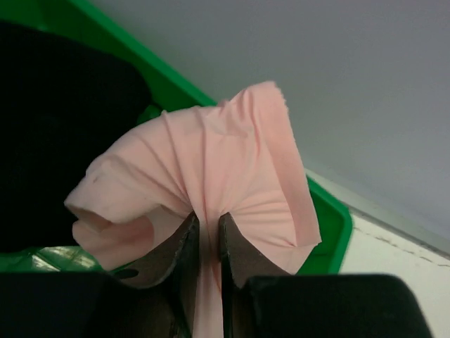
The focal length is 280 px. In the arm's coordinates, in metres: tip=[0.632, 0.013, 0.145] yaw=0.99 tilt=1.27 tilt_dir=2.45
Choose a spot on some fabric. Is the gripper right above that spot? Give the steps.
Fabric: pixel (211, 158)
Going straight down, the gripper lands at: (214, 216)
Offset right in the picture ≈ -0.009 m
Offset up in the picture ≈ 0.024 m
Picture right, in the arm's axes = (cos(yaw), sin(yaw)) = (cos(0.99), sin(0.99)) = (0.549, 0.836)
Picture up, in the arm's axes = (-sin(yaw), cos(yaw)) = (-0.836, 0.549)
Move = offset right * picture right + offset up * picture up = -0.009 * (0.549, 0.836) + 0.024 * (-0.836, 0.549) = (-0.025, 0.006) m
Target = tip + move = (0.632, 0.013) + (-0.025, 0.006) = (0.607, 0.019) m
Length of the move = sqrt((-0.025)^2 + 0.006^2) = 0.026 m
Lined up (within 0.02 m)? 0.026 >= 0.02, so no
